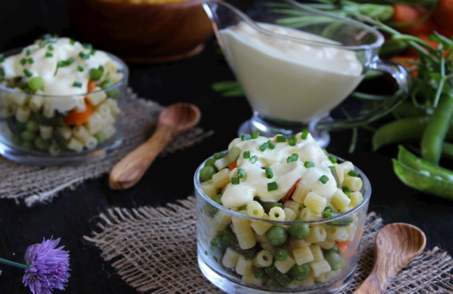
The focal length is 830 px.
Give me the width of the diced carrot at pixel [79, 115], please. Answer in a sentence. For the diced carrot at pixel [79, 115], the width is 1.1 cm.
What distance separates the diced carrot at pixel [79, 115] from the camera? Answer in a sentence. The photo places the diced carrot at pixel [79, 115] at a depth of 54.5 cm.
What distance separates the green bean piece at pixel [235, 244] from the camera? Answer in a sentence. From the lens, the green bean piece at pixel [235, 244] is about 42.5 cm away.
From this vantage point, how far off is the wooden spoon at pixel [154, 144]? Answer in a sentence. Measured from the camera, the wooden spoon at pixel [154, 144] is 58.5 cm away.
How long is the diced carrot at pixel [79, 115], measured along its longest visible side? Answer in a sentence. The estimated length of the diced carrot at pixel [79, 115] is 2.1 cm.
